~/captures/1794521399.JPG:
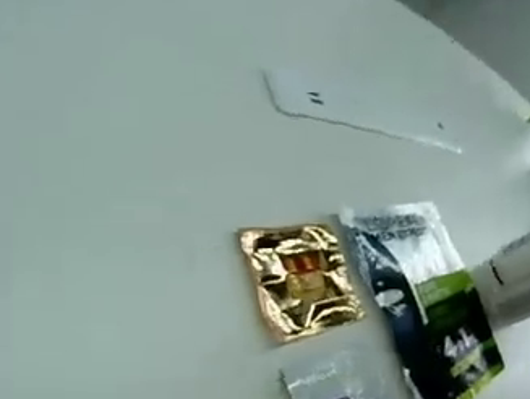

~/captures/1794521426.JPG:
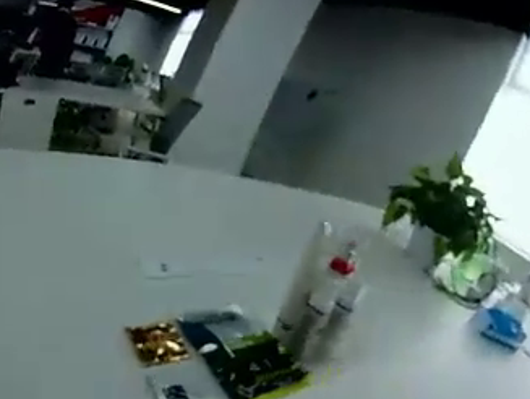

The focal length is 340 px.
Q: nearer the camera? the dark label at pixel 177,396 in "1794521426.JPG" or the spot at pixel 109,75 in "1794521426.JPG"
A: The dark label at pixel 177,396 in "1794521426.JPG"
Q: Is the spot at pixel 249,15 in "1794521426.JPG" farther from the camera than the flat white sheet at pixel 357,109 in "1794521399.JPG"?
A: Yes
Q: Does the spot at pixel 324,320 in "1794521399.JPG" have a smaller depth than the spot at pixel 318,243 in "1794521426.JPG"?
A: Yes
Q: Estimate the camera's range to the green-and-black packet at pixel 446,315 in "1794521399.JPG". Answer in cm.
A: 20.3cm
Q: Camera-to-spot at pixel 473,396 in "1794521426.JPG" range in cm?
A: 41.2cm
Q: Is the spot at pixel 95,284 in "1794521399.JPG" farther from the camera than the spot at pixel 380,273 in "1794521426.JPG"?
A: No
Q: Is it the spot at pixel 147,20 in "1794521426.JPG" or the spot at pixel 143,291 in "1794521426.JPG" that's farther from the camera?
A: The spot at pixel 147,20 in "1794521426.JPG"
